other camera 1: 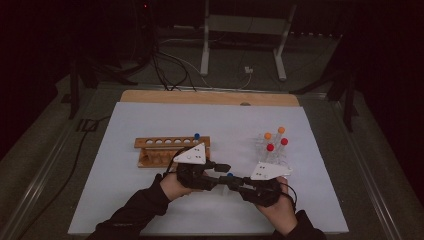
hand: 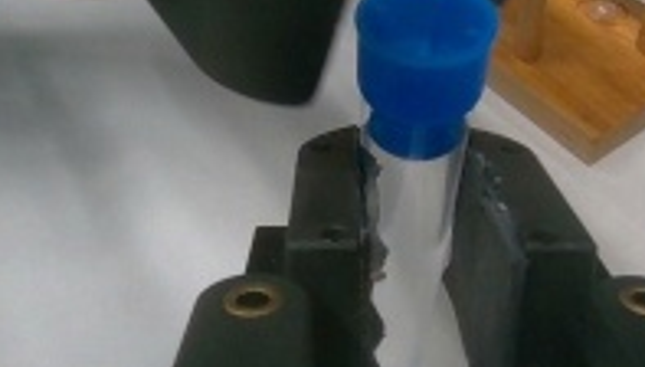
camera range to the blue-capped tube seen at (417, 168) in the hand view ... 77 millimeters
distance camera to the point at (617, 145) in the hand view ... 249 millimeters
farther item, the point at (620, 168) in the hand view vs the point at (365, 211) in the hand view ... the point at (620, 168) in the hand view
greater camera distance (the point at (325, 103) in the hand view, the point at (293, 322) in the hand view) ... the point at (325, 103) in the hand view
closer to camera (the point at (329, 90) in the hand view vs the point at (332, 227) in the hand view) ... the point at (332, 227) in the hand view
